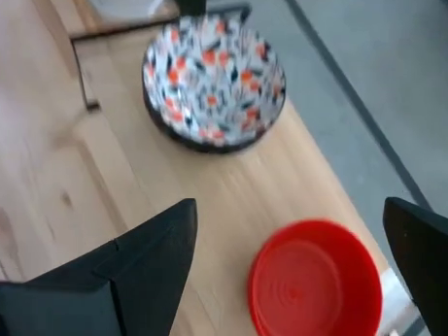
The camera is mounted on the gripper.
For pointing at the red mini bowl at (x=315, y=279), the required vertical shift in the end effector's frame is down.
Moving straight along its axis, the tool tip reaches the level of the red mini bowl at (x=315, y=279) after 0.152m.
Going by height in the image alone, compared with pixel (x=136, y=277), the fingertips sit higher.
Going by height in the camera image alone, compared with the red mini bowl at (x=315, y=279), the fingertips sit higher.
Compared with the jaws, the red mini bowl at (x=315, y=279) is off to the right.
